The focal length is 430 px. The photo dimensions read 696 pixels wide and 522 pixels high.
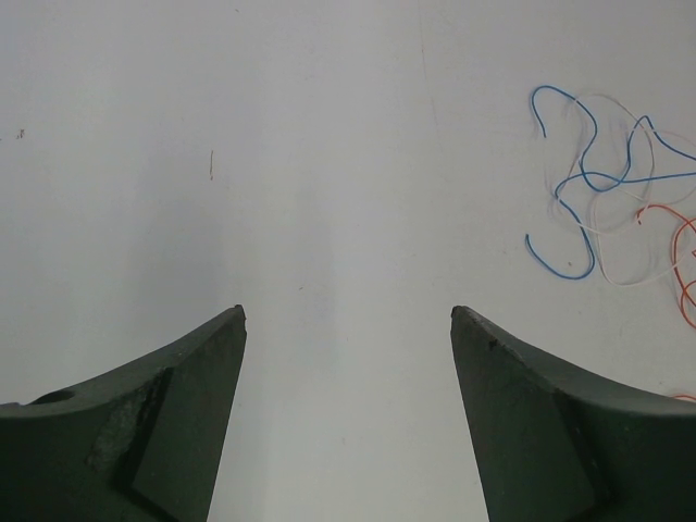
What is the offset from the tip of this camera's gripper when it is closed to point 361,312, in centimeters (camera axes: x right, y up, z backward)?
(1.0, -2.2, -20.1)

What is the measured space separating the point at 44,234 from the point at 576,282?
450 mm

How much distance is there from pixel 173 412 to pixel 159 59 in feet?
1.136

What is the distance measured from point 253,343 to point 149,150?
6.78 inches

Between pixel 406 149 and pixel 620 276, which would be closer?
pixel 406 149

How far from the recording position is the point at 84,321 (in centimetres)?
30.3

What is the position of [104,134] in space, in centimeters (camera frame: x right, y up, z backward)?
(-19.2, 10.1, -32.7)

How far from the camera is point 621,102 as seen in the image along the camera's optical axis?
44.9cm

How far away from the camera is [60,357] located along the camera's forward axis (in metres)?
0.296

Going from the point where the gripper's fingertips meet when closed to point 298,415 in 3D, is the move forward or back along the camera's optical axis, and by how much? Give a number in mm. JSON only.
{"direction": "forward", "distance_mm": 177}

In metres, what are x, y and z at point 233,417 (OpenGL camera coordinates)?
(-0.088, -0.114, -0.316)

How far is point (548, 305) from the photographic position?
15.39 inches

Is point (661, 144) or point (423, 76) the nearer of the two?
point (423, 76)

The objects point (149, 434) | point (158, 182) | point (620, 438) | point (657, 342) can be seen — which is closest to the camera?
point (620, 438)

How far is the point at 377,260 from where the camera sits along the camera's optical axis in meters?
0.361

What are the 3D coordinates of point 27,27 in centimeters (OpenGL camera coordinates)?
(-25.1, 18.3, -32.7)

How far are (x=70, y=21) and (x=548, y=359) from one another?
1.375ft

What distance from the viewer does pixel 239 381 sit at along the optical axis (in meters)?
0.321

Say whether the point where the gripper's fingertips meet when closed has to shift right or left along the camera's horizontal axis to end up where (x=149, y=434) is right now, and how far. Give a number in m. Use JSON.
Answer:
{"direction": "left", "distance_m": 0.037}

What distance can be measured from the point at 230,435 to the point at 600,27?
550 mm

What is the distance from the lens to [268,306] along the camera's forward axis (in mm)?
335

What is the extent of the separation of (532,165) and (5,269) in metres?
0.447

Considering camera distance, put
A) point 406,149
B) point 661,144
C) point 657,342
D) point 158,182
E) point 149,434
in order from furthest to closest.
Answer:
point 661,144, point 657,342, point 406,149, point 158,182, point 149,434

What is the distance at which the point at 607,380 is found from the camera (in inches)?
3.32

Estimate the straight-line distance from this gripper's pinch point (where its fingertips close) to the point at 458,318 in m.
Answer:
0.038

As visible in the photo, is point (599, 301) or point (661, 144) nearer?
point (599, 301)

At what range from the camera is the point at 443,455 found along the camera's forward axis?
0.347 meters
